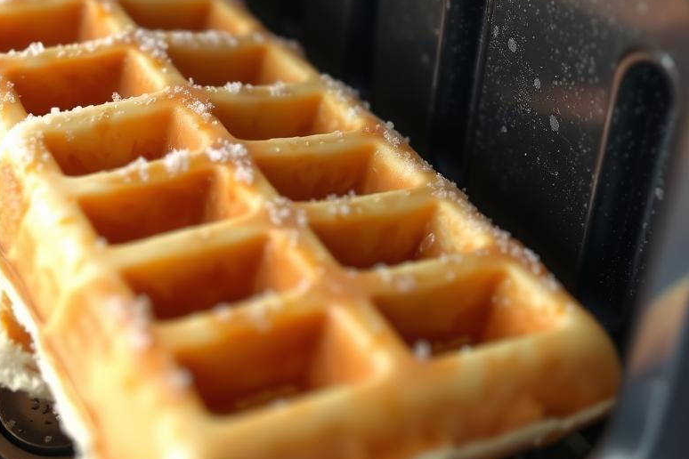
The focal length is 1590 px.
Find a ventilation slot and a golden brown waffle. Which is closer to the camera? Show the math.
Ventilation slot: pixel (625, 190), depth ≈ 25.9 cm
Golden brown waffle: pixel (60, 54), depth ≈ 29.6 cm
Depths: 25.9 < 29.6
Answer: ventilation slot
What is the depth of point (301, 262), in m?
0.247
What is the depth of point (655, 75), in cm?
25.2
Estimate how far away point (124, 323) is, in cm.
23.3
